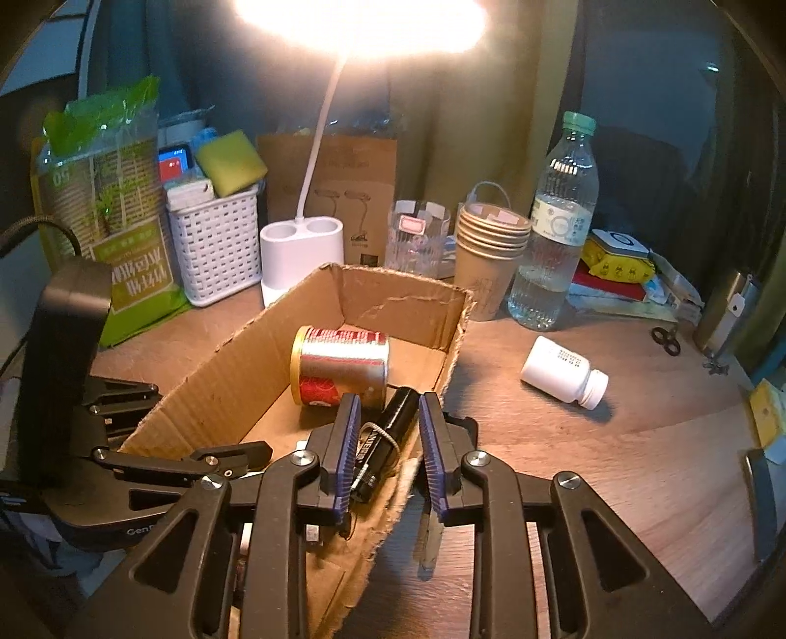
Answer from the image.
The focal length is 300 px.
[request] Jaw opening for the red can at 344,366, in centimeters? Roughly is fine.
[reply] Around 6cm, I'd say.
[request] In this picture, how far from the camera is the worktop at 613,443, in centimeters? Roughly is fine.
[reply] Looks like 19cm.
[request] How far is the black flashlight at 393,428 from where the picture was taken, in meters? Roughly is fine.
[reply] I'd estimate 0.18m.
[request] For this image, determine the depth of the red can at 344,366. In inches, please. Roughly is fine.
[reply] The camera is 7in from the red can at 344,366.
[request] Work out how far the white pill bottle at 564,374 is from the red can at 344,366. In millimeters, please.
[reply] Around 173mm.
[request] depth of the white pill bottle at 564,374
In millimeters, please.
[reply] 214mm, roughly.
